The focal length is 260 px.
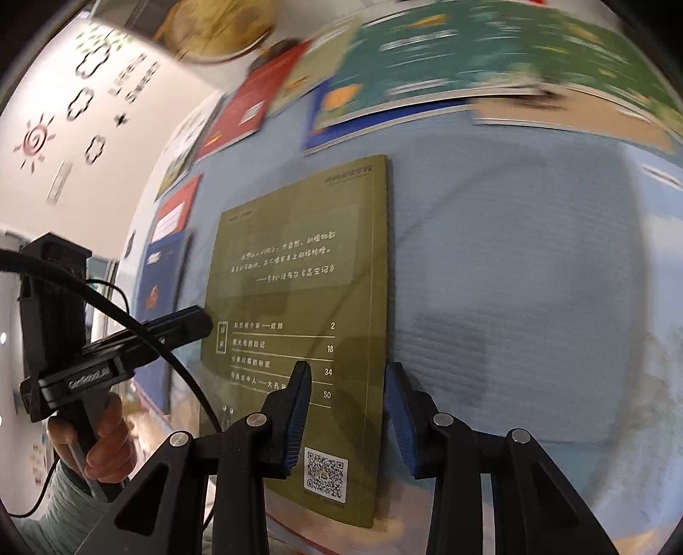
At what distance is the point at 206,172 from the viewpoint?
302 millimetres

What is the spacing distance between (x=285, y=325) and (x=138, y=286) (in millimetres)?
426

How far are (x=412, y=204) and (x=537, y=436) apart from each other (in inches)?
5.24

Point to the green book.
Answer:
(491, 56)

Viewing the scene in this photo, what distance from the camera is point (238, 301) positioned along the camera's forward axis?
190 mm

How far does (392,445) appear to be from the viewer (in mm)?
112

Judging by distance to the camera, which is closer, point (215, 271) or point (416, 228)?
point (416, 228)

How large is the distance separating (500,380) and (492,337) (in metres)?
0.020

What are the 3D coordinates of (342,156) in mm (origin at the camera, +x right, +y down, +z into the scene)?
(-1, -101, 168)

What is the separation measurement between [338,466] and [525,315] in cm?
11.7

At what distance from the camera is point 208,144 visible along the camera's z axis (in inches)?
13.08

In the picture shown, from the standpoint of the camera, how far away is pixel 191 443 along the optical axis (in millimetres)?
61

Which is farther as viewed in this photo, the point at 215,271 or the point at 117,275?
the point at 117,275

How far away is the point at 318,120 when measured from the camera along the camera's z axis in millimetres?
191

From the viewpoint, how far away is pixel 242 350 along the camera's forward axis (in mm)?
179

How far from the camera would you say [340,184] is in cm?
16.1

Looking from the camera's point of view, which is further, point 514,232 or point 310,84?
point 310,84

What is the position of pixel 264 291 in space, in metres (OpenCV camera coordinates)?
(-0.054, -0.005, 0.175)
